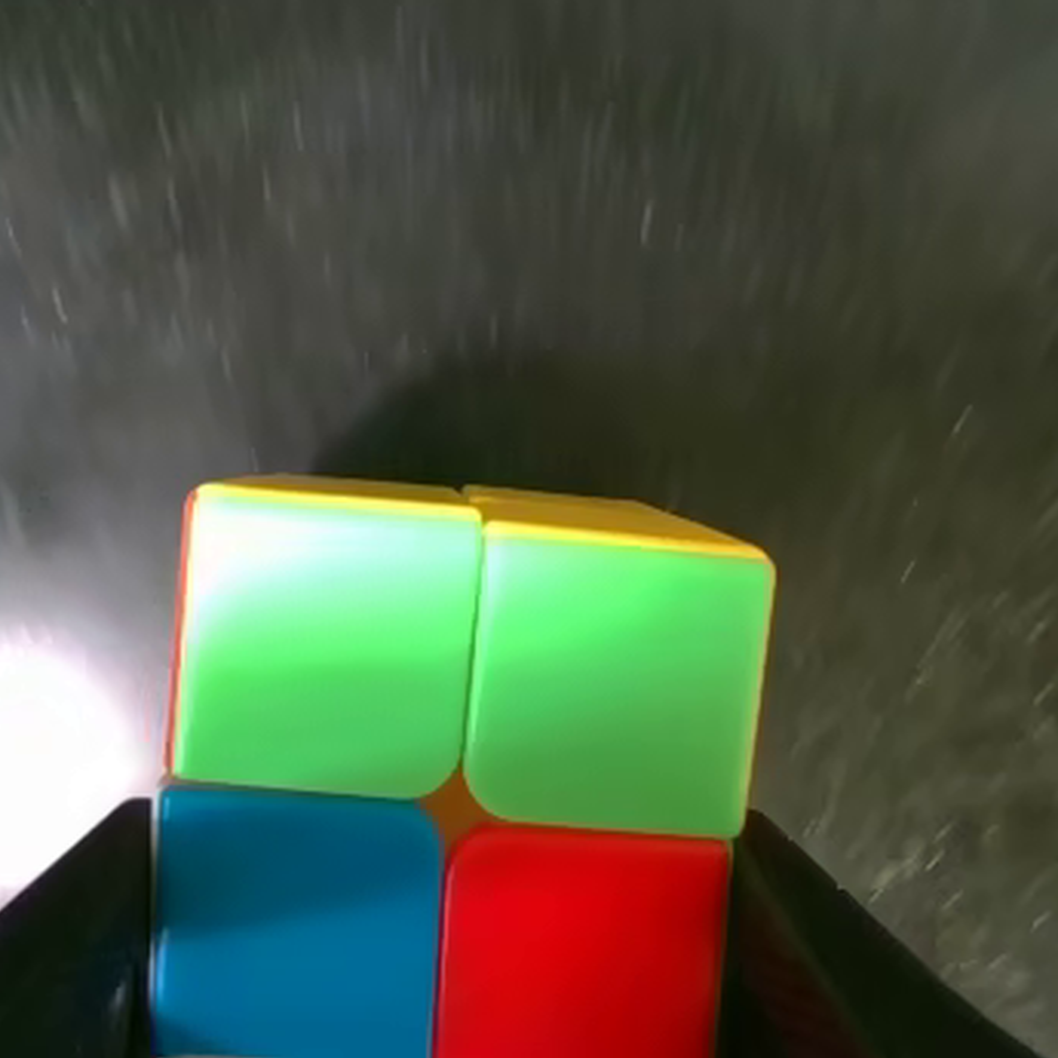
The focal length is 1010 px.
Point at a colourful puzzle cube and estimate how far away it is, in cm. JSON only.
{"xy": [624, 596], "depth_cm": 7.9}
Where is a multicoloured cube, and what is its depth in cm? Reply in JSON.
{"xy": [467, 673], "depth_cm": 7.8}
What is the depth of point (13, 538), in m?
0.134
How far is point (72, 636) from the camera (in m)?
0.136
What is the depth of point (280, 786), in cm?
7.8
